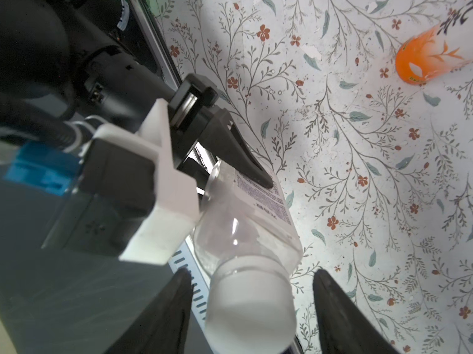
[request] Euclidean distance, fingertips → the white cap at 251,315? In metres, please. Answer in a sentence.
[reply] The Euclidean distance from the gripper fingertips to the white cap at 251,315 is 0.013 metres.
